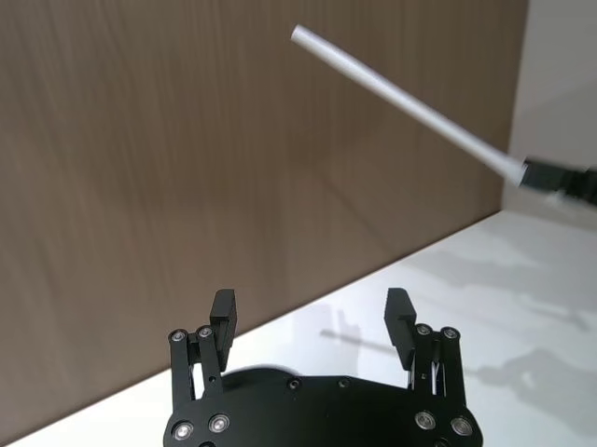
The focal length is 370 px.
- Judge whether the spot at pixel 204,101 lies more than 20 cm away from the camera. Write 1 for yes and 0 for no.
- 1
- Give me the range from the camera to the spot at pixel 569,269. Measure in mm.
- about 532 mm
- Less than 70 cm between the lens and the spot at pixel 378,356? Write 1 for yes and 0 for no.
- 1
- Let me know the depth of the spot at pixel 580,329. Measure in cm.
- about 41.8 cm
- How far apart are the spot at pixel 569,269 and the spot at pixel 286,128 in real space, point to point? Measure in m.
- about 0.461 m
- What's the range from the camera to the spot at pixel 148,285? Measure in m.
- about 0.361 m
